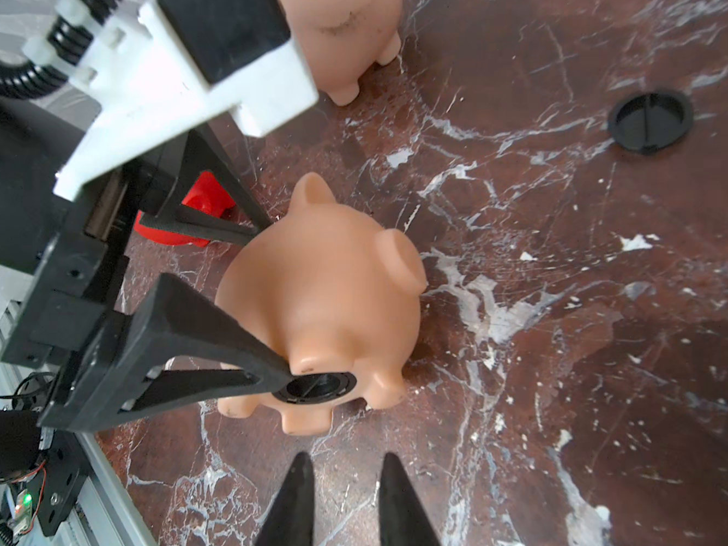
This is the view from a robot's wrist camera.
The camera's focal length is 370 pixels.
Q: Relative to the TCP, is the pig at pixel <323, 286> off to the right?
A: No.
Q: what depth is the pig at pixel <323, 286> at
Use cm.
A: 17.2
